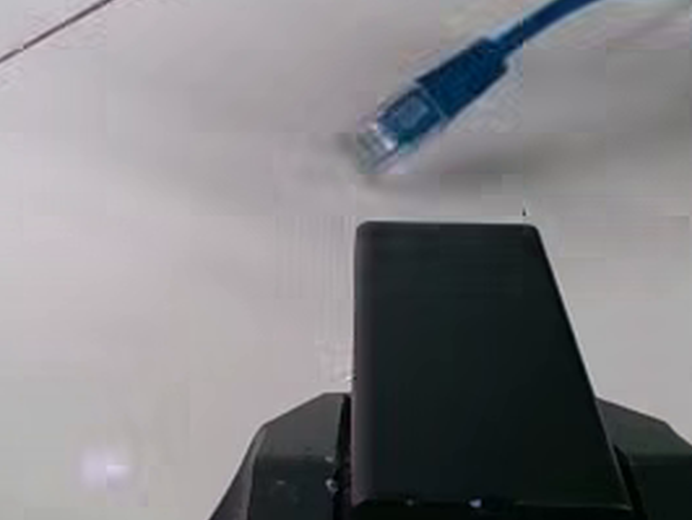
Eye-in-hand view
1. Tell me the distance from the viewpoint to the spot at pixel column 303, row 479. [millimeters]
approximately 73 millimeters
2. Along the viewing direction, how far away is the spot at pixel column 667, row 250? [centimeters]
approximately 19.1 centimeters
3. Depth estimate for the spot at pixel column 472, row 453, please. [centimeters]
approximately 6.9 centimeters
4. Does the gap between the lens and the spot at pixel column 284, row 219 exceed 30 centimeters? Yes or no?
no
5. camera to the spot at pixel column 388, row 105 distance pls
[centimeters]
approximately 22.6 centimeters
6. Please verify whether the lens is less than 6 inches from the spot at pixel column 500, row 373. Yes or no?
yes
